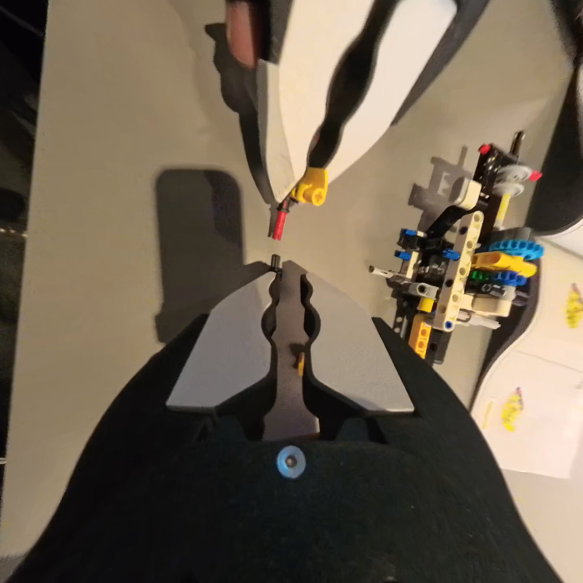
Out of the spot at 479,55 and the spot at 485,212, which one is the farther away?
When the spot at 479,55 and the spot at 485,212 are compared by camera distance, the farther is the spot at 479,55.

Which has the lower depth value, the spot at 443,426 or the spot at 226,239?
In the comparison between the spot at 443,426 and the spot at 226,239, the closer to the camera is the spot at 443,426.

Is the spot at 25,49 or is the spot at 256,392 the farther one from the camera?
Between the spot at 25,49 and the spot at 256,392, the more distant from the lens is the spot at 25,49.

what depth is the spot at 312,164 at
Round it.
The distance from the camera to the spot at 312,164 is 0.12 m.

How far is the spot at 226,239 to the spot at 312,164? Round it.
Between the spot at 226,239 and the spot at 312,164, the distance is 0.07 m.

